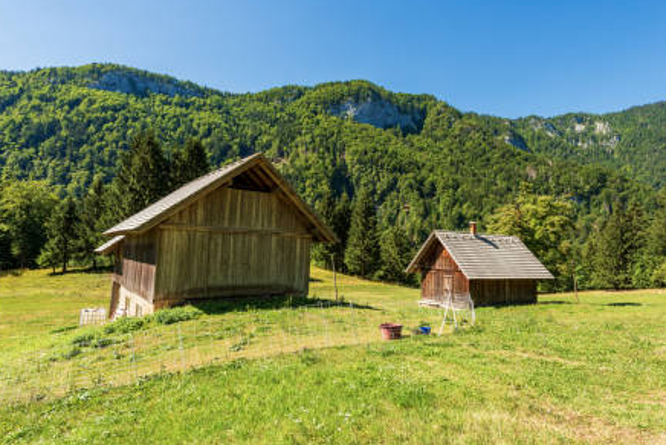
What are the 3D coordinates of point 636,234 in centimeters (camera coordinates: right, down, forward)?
(5879, 242, 7088)

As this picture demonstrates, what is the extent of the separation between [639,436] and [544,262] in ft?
157

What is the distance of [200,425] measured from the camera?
23.9ft

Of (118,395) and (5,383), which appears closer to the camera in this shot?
(118,395)

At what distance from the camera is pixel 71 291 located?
47.7m

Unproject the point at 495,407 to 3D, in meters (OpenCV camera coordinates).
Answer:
(3.40, 3.85, 7.77)

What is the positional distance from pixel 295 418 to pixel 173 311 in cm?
1227

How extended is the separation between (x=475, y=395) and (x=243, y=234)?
14.9 meters

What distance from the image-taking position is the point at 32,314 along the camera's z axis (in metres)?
31.8

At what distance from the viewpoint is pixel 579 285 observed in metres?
74.7

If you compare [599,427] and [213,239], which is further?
[213,239]

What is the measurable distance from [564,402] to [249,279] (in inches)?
626

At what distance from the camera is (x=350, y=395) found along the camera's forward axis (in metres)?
8.54

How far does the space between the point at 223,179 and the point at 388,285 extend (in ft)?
158

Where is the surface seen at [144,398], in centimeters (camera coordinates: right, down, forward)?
(-442, 414, 915)

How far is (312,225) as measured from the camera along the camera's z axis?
74.0 feet

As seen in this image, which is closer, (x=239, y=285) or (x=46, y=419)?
(x=46, y=419)

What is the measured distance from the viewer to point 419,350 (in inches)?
511

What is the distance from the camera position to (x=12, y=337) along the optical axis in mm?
21356

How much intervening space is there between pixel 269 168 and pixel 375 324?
9728mm

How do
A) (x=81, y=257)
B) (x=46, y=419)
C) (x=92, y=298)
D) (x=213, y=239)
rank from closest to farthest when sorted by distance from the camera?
(x=46, y=419) < (x=213, y=239) < (x=92, y=298) < (x=81, y=257)

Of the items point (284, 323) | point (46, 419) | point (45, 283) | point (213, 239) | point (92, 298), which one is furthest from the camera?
point (45, 283)

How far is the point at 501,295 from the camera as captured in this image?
3125 centimetres
